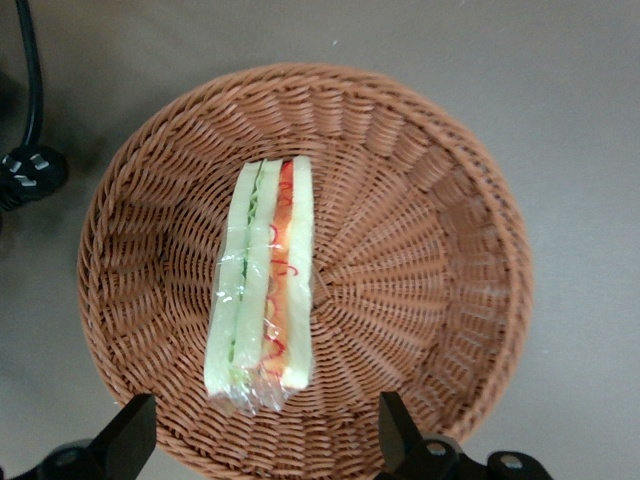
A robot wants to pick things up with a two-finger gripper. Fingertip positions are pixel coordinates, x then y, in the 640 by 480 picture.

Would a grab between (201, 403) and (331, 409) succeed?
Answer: No

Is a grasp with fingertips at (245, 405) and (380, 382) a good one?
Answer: No

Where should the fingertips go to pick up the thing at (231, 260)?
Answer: [[199, 269], [332, 270]]

